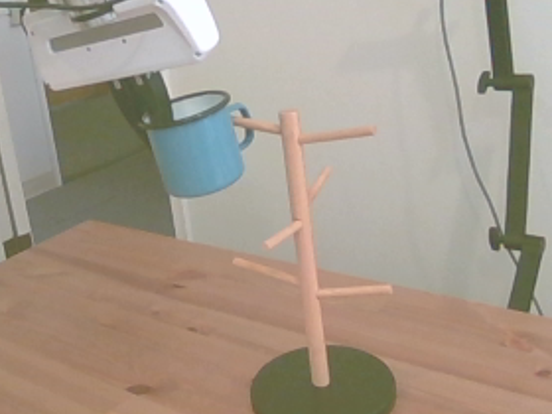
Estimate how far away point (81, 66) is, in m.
0.754
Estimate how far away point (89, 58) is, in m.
0.744
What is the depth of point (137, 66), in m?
0.721
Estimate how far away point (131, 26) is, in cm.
70.4
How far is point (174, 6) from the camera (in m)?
0.660
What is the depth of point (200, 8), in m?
0.678
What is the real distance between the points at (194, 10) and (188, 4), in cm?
0.8
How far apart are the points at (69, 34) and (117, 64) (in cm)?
5.7
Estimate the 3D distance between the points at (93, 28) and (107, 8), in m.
0.037
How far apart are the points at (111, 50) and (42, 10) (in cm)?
9.2
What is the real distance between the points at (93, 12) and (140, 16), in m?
0.043
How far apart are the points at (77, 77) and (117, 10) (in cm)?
9.7
